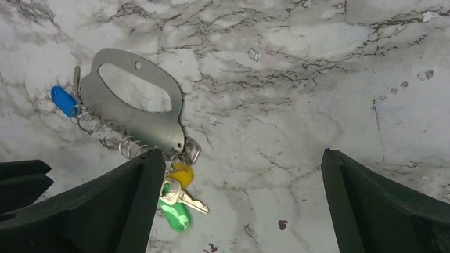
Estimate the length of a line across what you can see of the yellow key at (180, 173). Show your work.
True span ≈ 2.2 cm
Endpoints: (173, 166), (190, 181)
Span in pixels = √((190 − 173)² + (181 − 166)²) = 23 px
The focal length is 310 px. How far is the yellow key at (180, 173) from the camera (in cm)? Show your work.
Depth = focal length × true span ÷ span in pixels = 310 × 2.2 ÷ 23 = 29.7 cm
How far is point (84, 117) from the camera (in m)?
0.338
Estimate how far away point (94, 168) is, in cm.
34.4
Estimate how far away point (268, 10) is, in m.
0.236
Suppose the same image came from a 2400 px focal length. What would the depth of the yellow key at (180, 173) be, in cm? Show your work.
Depth = focal length × true span ÷ span in pixels = 2400 × 2.2 ÷ 23 = 229.6 cm
